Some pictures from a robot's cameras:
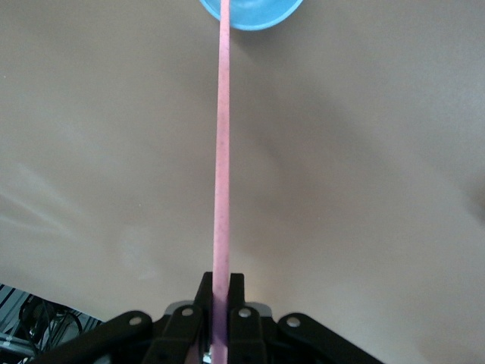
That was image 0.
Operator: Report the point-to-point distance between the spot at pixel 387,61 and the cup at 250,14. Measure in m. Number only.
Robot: 0.16
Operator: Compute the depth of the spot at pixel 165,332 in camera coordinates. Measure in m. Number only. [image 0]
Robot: 0.10
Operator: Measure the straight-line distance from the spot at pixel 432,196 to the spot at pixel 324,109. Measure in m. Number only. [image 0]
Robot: 0.20
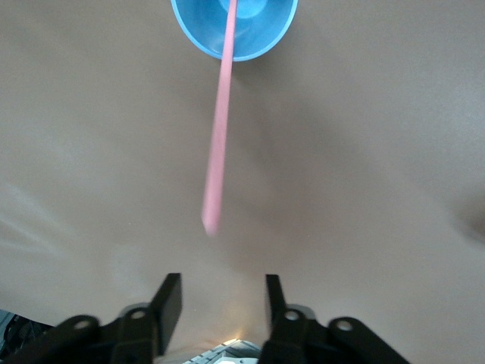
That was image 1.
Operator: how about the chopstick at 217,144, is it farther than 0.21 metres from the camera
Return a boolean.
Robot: false
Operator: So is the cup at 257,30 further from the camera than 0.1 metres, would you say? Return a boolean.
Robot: true
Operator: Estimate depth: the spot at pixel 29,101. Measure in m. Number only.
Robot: 0.33
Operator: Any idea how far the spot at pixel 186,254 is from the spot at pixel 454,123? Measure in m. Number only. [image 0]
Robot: 0.42
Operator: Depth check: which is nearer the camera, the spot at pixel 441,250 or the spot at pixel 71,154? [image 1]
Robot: spot at pixel 71,154
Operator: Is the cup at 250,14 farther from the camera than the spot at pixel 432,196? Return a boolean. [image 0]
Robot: false
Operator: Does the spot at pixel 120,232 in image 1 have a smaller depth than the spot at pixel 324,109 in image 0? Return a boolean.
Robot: false
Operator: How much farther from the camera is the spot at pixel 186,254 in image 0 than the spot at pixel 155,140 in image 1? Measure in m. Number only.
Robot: 0.15
